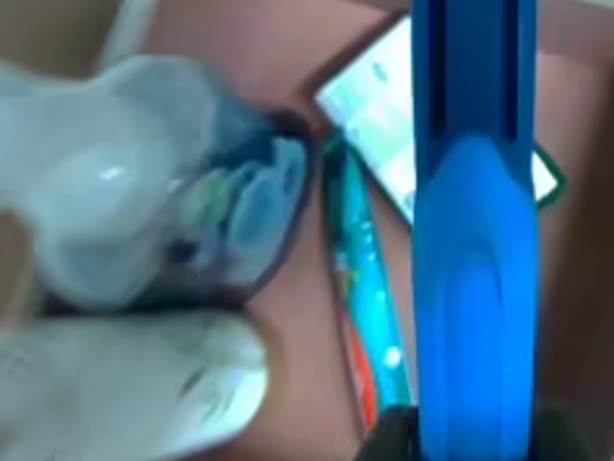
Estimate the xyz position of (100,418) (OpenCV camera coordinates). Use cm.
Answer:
(-5.0, 4.6, 22.9)

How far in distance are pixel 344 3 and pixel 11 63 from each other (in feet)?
0.53

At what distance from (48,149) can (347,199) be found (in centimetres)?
12.6

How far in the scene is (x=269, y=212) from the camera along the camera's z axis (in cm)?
31.2

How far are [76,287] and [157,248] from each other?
0.03m

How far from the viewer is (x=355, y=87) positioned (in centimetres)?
31.6

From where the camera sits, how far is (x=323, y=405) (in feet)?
1.12

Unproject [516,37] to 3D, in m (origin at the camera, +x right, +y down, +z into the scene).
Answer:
(0.017, -0.016, 0.068)

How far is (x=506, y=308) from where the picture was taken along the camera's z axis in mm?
69

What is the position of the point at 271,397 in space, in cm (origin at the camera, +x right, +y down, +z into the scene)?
(-1.2, 6.5, 34.8)

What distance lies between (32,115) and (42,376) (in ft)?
0.21

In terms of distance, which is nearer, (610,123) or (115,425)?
(115,425)

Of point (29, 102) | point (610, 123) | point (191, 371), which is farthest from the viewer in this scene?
point (610, 123)

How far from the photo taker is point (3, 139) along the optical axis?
207 mm

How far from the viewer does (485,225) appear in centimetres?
6.8

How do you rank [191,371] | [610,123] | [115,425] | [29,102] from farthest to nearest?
[610,123]
[191,371]
[115,425]
[29,102]

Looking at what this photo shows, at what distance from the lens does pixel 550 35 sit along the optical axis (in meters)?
0.29

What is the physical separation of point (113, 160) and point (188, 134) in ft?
0.09

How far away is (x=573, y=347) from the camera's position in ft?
1.01

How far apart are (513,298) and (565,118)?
0.862 feet

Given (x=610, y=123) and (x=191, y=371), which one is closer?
(x=191, y=371)

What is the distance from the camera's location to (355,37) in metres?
0.35
